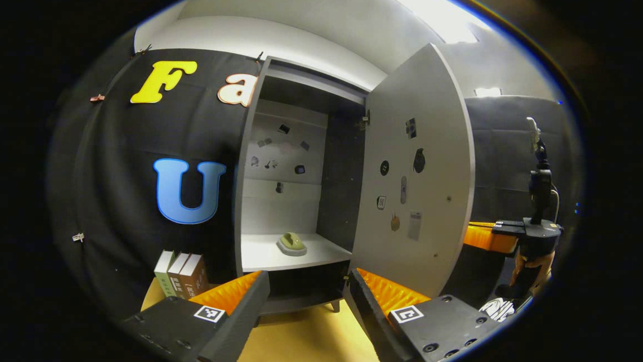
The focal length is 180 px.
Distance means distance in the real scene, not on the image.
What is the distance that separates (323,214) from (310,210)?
58 millimetres

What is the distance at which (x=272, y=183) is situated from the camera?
0.679 meters

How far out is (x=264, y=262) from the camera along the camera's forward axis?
40.5 centimetres

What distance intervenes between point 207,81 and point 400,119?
860mm

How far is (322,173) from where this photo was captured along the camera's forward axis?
31.13 inches

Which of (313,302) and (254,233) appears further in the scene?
(254,233)

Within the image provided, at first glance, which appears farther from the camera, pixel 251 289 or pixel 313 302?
pixel 313 302

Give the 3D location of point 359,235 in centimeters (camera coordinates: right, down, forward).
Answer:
(11.8, 18.5, 51.1)

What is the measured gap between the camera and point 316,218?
0.779m

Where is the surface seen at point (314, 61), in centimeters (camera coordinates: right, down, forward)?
(-3.6, -110.2, 113.5)

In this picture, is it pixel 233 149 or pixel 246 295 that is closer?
pixel 246 295

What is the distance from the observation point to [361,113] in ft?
1.879

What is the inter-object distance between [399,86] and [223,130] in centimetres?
71.1

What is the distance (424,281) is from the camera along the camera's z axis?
278mm

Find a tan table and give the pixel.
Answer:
(300, 347)

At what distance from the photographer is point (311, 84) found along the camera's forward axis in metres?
0.454

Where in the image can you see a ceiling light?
(433,18)

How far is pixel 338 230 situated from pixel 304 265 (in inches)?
9.14

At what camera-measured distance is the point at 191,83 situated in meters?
0.550
